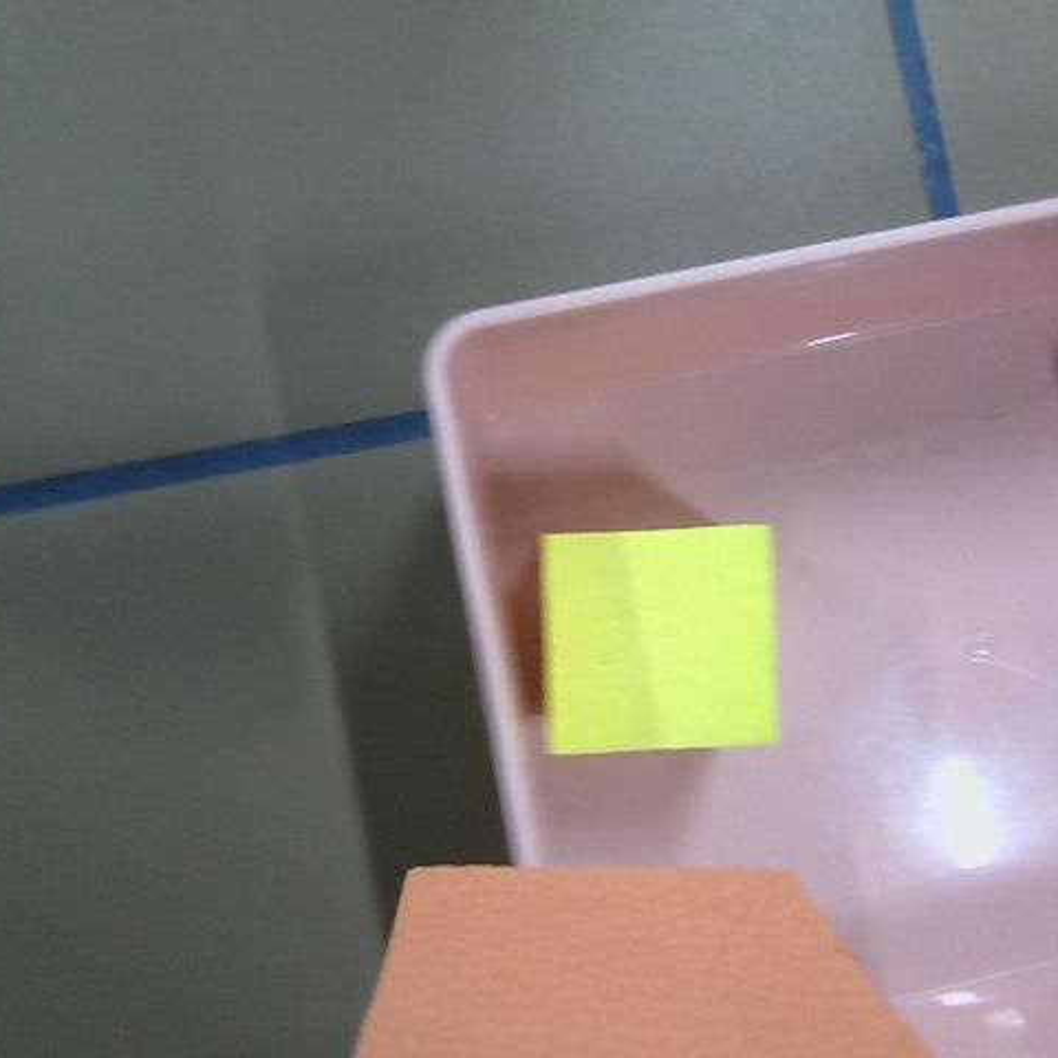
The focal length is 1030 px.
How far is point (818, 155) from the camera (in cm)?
35.4
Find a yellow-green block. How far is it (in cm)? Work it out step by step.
Pixel: (660, 616)
Endpoints: (542, 645), (773, 634)
Span in pixels = sqrt((773 - 542)^2 + (645 - 634)^2) = 231 px
True span: about 6.4 cm
Depth = focal length * true span / span in pixels = 1030 * 6.4 / 231 = 28.5 cm
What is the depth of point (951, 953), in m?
0.346
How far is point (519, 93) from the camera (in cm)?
35.0
